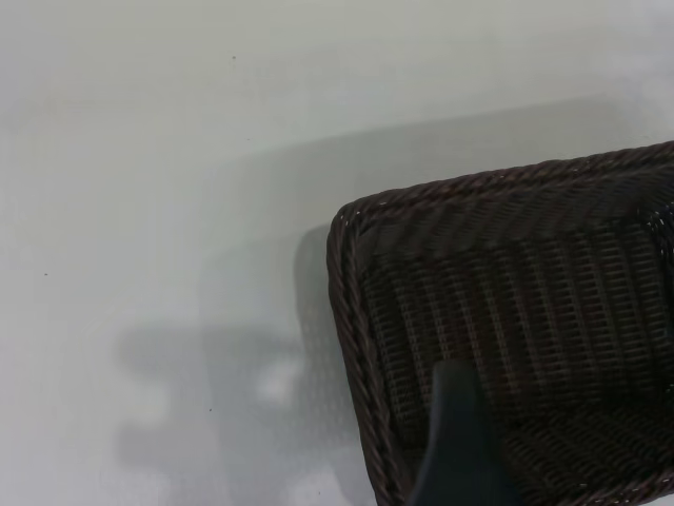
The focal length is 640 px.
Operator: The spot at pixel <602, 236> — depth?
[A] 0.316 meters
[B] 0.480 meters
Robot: B
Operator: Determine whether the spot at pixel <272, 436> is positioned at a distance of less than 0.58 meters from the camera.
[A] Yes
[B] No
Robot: A
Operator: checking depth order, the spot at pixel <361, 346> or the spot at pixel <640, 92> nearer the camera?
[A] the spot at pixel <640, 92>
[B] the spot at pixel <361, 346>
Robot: B
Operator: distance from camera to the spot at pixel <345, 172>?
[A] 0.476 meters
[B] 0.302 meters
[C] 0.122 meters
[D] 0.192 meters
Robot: A
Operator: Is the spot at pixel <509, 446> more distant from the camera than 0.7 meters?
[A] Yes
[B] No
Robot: B
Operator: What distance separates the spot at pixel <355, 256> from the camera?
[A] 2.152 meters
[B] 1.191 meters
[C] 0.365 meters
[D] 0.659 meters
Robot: C
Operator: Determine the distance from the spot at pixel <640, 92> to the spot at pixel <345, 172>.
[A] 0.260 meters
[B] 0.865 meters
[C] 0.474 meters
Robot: A
